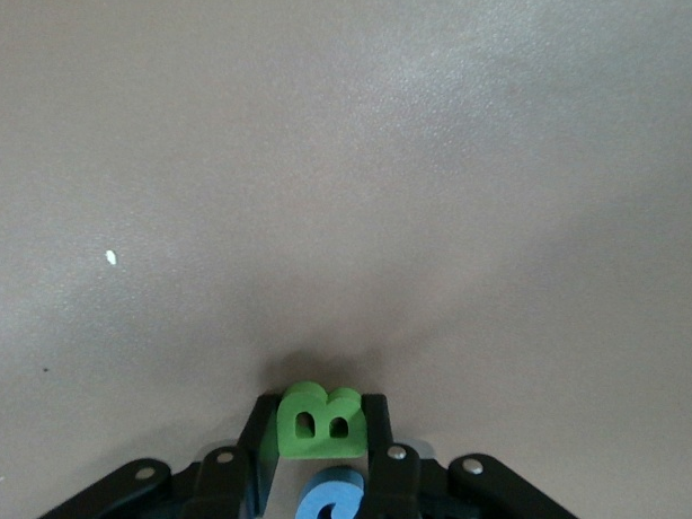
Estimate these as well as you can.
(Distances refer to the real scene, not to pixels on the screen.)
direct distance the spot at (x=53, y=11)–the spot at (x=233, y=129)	7 cm.
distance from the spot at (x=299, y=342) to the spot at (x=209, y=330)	3 cm.
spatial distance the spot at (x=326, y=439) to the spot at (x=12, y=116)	15 cm.
